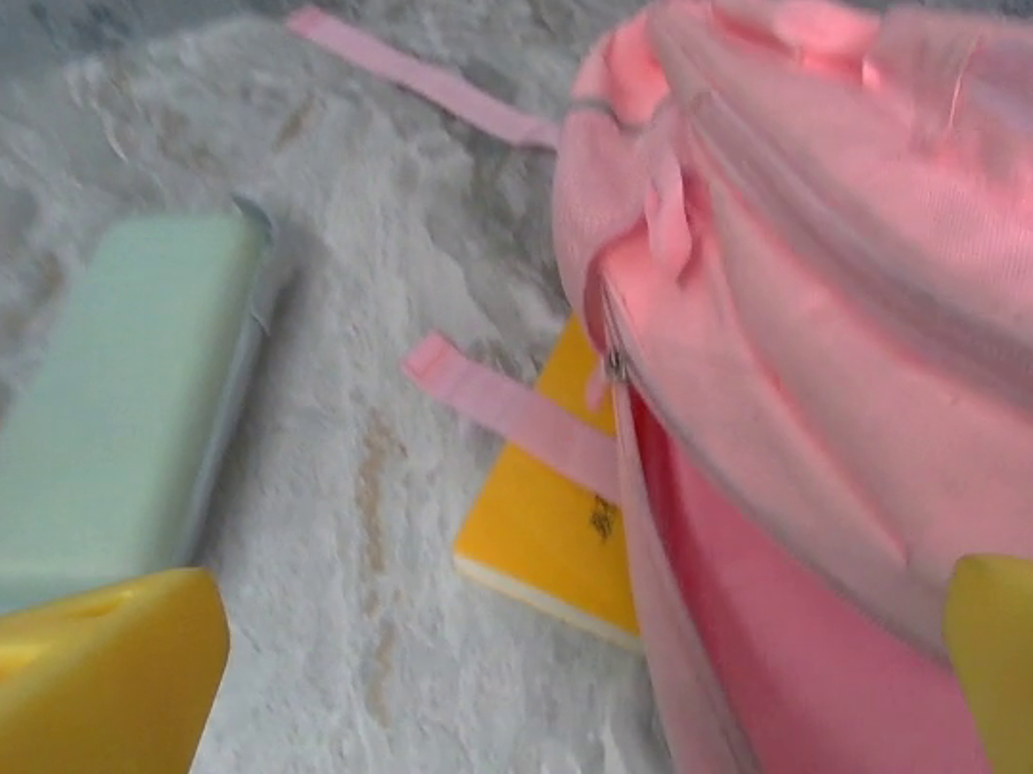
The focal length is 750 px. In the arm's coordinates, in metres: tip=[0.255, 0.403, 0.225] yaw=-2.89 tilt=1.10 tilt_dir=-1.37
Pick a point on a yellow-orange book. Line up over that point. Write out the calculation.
Yellow-orange book: at (562, 516)
Going straight down, the gripper lands at: (526, 767)
Offset right in the image: about 0.010 m
Offset up in the image: about 0.083 m
Image right, in the arm's axes = (cos(yaw), sin(yaw)) = (cos(-2.89), sin(-2.89)) = (-0.969, -0.249)
Image up, in the arm's axes = (-sin(yaw), cos(yaw)) = (0.249, -0.969)
Move = offset right * image right + offset up * image up = 0.010 * (-0.969, -0.249) + 0.083 * (0.249, -0.969) = (0.011, -0.083) m
New position = tip + move = (0.255, 0.403) + (0.011, -0.083) = (0.266, 0.320) m
Length of the move = sqrt(0.011^2 + (-0.083)^2) = 0.084 m
Lined up to begin with (within 0.02 m)? 0.084 >= 0.02, so no
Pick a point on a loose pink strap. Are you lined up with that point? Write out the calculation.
Loose pink strap: at (413, 75)
Going straight down, the gripper lands at: (526, 767)
Offset right in the image: about -0.083 m
Offset up in the image: about 0.364 m
Image right, in the arm's axes = (cos(yaw), sin(yaw)) = (cos(-2.89), sin(-2.89)) = (-0.969, -0.249)
Image up, in the arm's axes = (-sin(yaw), cos(yaw)) = (0.249, -0.969)
Move = offset right * image right + offset up * image up = -0.083 * (-0.969, -0.249) + 0.364 * (0.249, -0.969) = (0.171, -0.332) m
New position = tip + move = (0.255, 0.403) + (0.171, -0.332) = (0.426, 0.071) m
Length of the move = sqrt(0.171^2 + (-0.332)^2) = 0.373 m
Lined up (within 0.02 m)? 0.373 >= 0.02, so no
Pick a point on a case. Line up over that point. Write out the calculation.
Case: at (114, 399)
Going straight down, the gripper lands at: (526, 767)
Offset right in the image: about -0.157 m
Offset up in the image: about 0.112 m
Image right, in the arm's axes = (cos(yaw), sin(yaw)) = (cos(-2.89), sin(-2.89)) = (-0.969, -0.249)
Image up, in the arm's axes = (-sin(yaw), cos(yaw)) = (0.249, -0.969)
Move = offset right * image right + offset up * image up = -0.157 * (-0.969, -0.249) + 0.112 * (0.249, -0.969) = (0.180, -0.069) m
New position = tip + move = (0.255, 0.403) + (0.180, -0.069) = (0.435, 0.334) m
Length of the move = sqrt(0.180^2 + (-0.069)^2) = 0.193 m
Lined up to begin with (within 0.02 m)? 0.193 >= 0.02, so no
